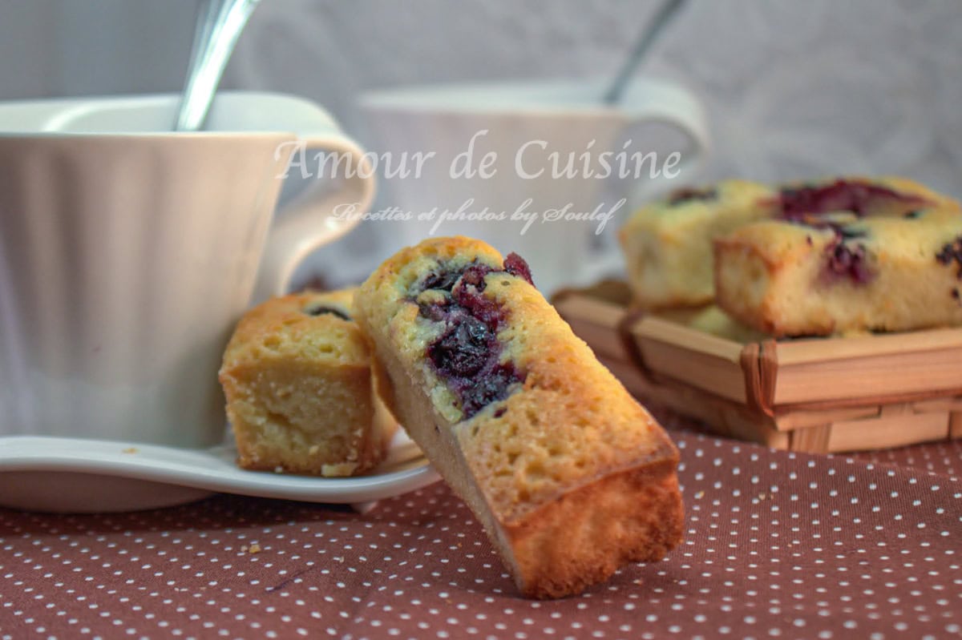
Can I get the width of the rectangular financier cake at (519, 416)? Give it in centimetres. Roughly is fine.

About 4 centimetres

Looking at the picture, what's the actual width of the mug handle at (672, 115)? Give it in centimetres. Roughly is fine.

About 3 centimetres

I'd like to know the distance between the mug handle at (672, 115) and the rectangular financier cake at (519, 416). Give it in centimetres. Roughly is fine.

About 23 centimetres

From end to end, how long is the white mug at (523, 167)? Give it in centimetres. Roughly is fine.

About 11 centimetres

